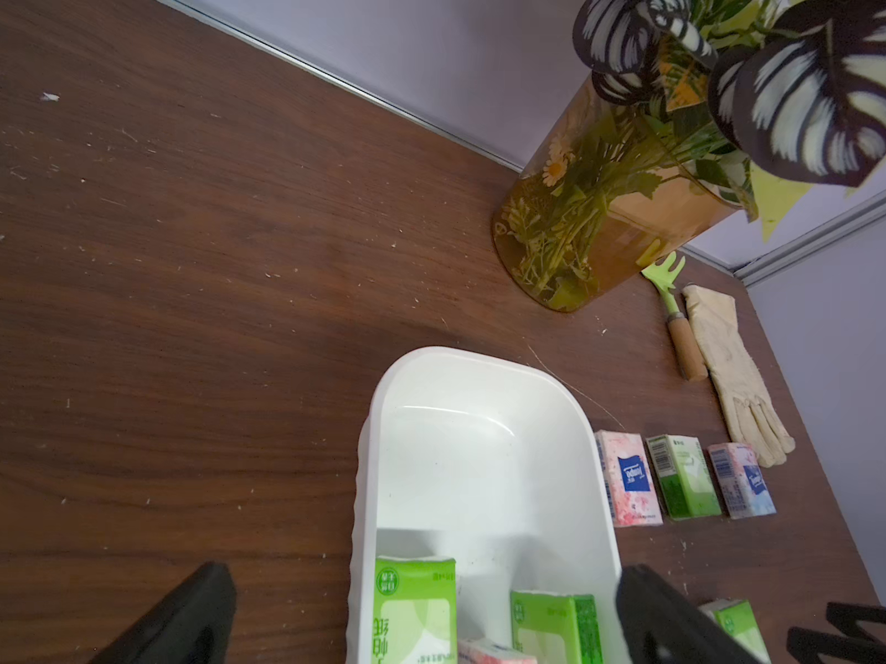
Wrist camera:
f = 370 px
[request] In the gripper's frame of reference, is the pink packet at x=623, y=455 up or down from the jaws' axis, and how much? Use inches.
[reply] down: 5.2 inches
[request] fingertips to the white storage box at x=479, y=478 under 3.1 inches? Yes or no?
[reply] no
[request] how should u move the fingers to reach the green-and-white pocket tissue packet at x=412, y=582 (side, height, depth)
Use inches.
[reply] left: 0.5 inches, down: 4.2 inches, forward: 2.7 inches
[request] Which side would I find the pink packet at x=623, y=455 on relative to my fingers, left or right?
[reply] right
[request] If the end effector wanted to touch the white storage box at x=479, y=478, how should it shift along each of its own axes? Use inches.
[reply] right: 1.3 inches, down: 4.5 inches, forward: 6.0 inches
